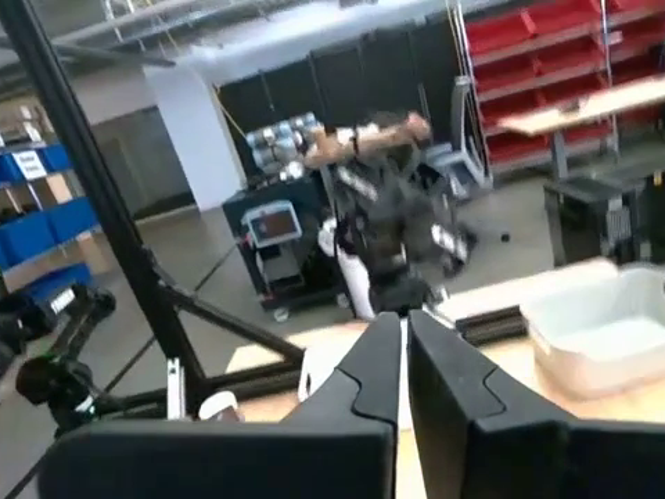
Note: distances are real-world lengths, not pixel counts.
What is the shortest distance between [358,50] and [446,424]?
4.547m

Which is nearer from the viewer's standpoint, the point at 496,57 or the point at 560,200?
the point at 560,200

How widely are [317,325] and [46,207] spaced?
8.679 feet

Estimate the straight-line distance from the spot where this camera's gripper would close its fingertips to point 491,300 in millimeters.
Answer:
748

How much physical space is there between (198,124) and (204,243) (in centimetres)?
126.3

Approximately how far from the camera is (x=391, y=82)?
419.7 centimetres

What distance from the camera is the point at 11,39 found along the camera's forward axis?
0.574 metres

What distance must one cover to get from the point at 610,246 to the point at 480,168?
4.501 ft

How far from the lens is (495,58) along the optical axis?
404.0 centimetres

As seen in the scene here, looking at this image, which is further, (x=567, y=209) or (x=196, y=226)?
(x=196, y=226)

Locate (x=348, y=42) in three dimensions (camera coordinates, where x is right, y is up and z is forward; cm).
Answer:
(15.3, 194.3, 419.0)

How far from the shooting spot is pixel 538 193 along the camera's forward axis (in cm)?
386.5

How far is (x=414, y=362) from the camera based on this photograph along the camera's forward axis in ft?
0.279

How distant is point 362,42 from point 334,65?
33.4 cm

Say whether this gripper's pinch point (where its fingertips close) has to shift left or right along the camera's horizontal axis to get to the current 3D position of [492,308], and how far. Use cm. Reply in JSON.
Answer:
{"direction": "right", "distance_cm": 26.0}

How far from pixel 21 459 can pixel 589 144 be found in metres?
4.567

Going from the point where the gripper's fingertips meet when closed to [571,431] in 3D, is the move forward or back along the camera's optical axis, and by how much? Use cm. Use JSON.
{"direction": "back", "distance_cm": 7.3}

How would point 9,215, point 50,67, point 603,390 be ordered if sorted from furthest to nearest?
1. point 9,215
2. point 50,67
3. point 603,390

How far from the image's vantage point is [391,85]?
4203mm

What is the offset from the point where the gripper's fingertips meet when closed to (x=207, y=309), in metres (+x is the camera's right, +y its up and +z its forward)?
(-0.210, -0.074, 0.594)

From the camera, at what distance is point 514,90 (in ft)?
13.407

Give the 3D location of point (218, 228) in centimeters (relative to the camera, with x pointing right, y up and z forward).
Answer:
(-127.3, 23.9, 509.3)

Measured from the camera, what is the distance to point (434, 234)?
50.5cm

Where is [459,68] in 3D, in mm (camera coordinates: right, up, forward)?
(1179, 1678, 4086)

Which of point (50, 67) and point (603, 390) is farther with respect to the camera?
point (50, 67)

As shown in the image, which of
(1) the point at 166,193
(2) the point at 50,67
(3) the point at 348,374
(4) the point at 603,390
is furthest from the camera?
(1) the point at 166,193

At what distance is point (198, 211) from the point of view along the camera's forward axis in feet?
16.772
